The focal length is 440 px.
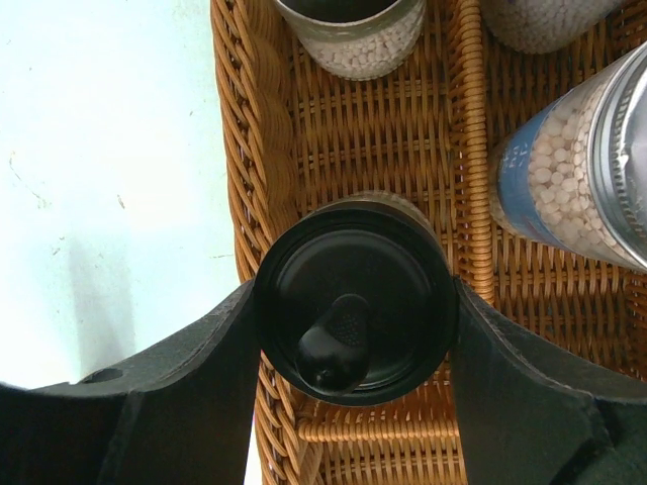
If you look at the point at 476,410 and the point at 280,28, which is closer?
the point at 476,410

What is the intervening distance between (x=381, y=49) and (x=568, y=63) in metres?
0.105

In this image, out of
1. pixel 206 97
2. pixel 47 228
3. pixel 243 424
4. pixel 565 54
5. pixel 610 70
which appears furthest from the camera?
pixel 47 228

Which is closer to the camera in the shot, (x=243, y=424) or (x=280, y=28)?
(x=243, y=424)

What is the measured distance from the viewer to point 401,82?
8.85 inches

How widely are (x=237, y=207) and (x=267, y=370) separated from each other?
7.3cm

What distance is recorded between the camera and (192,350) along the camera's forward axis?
0.091 meters

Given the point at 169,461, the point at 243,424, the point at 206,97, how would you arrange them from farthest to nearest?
1. the point at 206,97
2. the point at 243,424
3. the point at 169,461

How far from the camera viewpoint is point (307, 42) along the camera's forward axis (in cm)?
18.2

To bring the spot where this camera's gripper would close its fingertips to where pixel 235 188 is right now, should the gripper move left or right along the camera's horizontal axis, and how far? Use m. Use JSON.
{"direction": "left", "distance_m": 0.049}

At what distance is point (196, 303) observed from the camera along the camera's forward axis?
0.879 ft

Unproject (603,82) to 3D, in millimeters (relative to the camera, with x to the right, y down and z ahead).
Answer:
(64, -37, 94)

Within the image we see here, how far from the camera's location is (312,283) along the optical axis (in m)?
0.126

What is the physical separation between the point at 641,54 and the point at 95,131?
27.3cm

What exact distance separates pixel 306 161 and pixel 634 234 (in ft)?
0.570

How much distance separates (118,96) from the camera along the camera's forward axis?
0.264 meters

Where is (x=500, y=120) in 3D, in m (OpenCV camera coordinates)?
(0.092, -0.063, 0.218)

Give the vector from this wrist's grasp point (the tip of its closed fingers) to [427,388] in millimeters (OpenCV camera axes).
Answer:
(43, 60, 76)

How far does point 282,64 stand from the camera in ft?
0.737

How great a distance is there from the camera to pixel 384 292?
0.122 meters

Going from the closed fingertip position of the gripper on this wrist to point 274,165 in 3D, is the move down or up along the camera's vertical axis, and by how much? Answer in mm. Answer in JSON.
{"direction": "up", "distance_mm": 53}

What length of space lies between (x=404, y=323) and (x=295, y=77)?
0.162 m

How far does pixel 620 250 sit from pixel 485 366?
0.041 meters

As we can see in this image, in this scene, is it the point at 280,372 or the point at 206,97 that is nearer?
the point at 280,372

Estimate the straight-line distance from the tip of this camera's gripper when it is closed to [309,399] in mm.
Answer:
93

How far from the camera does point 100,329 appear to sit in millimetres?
280

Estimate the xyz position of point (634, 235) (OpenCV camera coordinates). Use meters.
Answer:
(0.063, -0.001, 0.083)
